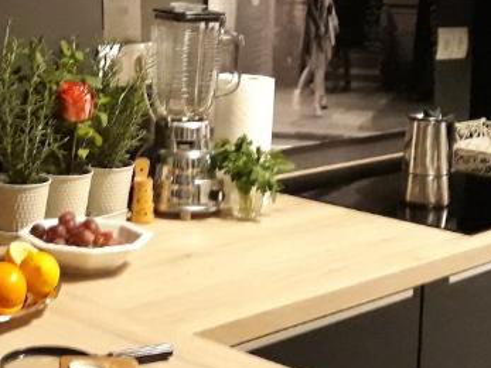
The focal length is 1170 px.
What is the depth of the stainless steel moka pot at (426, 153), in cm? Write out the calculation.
Edge pixels: (433, 109), (423, 209)
Real span: about 22.1 cm
Apparent span = sqrt((433 - 423)^2 + (209 - 109)^2) = 100 px
Depth = focal length * real span / apparent span = 1170 * 22.1 / 100 = 258.6 cm
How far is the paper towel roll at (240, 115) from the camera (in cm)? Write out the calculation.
Edge pixels: (255, 74), (255, 145)
Real span: about 15.1 cm
Apparent span = 145 - 74 = 71 px
Depth = focal length * real span / apparent span = 1170 * 15.1 / 71 = 248.8 cm
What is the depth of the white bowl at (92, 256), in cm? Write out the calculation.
Edge pixels: (19, 238), (150, 238)
Real span: about 20.8 cm
Apparent span = 150 - 19 = 131 px
Depth = focal length * real span / apparent span = 1170 * 20.8 / 131 = 185.8 cm
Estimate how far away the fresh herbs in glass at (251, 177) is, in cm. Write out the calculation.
Edge pixels: (245, 135), (245, 220)
Real span: about 16.4 cm
Apparent span = 220 - 135 = 85 px
Depth = focal length * real span / apparent span = 1170 * 16.4 / 85 = 225.7 cm
